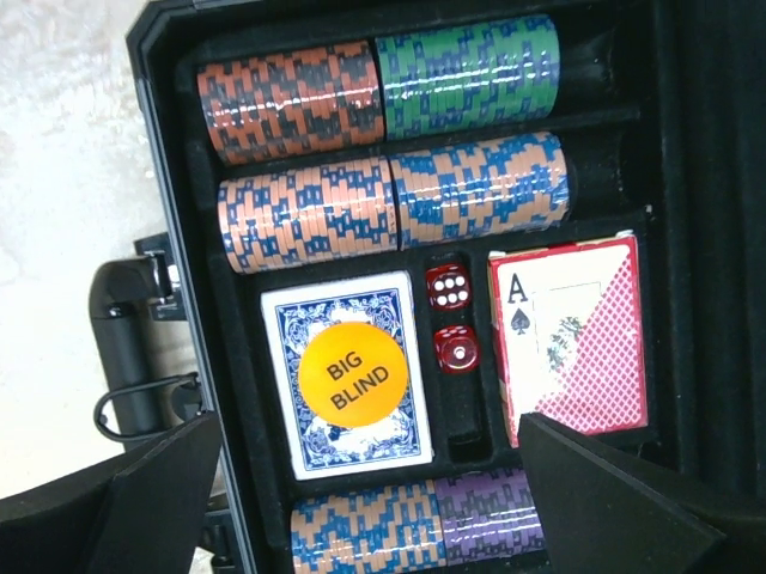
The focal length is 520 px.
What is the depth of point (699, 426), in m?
0.226
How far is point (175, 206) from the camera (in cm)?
19.6
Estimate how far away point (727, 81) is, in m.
0.186
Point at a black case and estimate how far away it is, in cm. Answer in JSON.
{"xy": [662, 120], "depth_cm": 20.7}
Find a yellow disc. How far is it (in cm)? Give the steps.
Location: (352, 367)
Edge pixels: (298, 375), (407, 375)
Apparent span = 407 − 298 = 109 px
Actual span ≈ 4.9 cm
Depth = focal length × actual span / apparent span = 520 × 4.9 / 109 = 23.4 cm
